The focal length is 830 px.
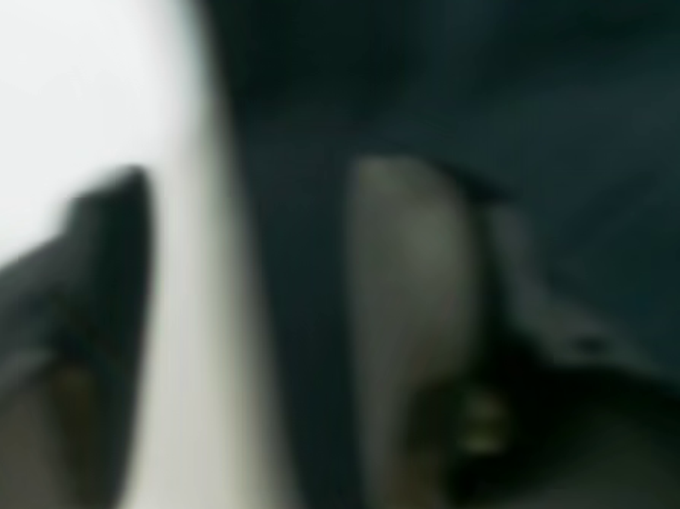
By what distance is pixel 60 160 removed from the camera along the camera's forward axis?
215mm

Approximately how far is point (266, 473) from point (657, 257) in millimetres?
111

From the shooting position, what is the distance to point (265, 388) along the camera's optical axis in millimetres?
215

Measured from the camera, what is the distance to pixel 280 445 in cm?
21.6

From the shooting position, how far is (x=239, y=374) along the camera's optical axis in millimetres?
215

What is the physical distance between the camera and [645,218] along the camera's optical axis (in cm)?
17.1

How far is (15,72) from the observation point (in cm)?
21.6

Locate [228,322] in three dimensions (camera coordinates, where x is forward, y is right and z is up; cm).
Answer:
(21.4, -2.9, -1.8)

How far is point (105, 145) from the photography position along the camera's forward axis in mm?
213

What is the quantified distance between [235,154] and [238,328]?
1.79 inches

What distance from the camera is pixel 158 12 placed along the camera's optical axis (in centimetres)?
20.6

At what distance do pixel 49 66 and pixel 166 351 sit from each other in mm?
82

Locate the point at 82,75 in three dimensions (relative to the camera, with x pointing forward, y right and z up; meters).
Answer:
(0.212, -0.067, 0.047)

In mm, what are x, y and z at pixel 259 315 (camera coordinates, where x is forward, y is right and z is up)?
(212, -21, -16)

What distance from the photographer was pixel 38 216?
0.715 feet
